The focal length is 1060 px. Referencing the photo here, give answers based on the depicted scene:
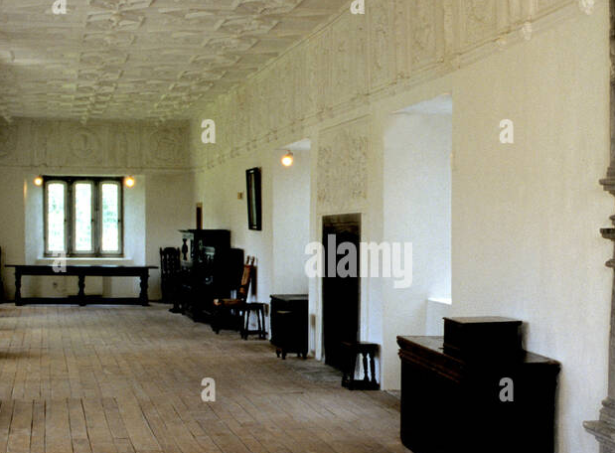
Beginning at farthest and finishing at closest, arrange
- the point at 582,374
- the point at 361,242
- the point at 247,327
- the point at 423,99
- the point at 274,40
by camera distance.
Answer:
the point at 247,327 → the point at 274,40 → the point at 361,242 → the point at 423,99 → the point at 582,374

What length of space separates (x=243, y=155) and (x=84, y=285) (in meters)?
8.13

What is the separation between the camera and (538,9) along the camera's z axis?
7133 millimetres

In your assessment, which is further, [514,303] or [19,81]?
[19,81]

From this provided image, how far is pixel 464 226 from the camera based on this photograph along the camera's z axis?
858cm

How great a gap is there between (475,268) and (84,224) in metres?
18.2

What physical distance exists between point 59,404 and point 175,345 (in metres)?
5.35

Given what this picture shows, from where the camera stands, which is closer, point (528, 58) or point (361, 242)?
point (528, 58)

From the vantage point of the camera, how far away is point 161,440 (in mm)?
8304

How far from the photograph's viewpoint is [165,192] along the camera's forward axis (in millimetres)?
25075

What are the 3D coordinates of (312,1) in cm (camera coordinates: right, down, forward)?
(6, -239, 1154)

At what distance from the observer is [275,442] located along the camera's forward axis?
8236 millimetres

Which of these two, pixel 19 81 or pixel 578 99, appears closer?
pixel 578 99

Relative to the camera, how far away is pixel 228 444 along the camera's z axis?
26.7ft

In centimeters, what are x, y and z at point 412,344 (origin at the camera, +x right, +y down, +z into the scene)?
(81, 90, 804)

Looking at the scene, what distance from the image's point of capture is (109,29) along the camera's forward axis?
512 inches

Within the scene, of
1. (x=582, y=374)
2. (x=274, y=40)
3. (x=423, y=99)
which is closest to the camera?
(x=582, y=374)

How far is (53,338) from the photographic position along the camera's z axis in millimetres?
16452

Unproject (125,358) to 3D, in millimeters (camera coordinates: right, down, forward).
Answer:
(-2364, 1719, 13813)

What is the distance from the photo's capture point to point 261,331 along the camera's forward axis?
55.2 ft

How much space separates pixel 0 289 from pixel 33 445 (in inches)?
657

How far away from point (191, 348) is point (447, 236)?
5423 millimetres

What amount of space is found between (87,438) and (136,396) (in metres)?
2.12
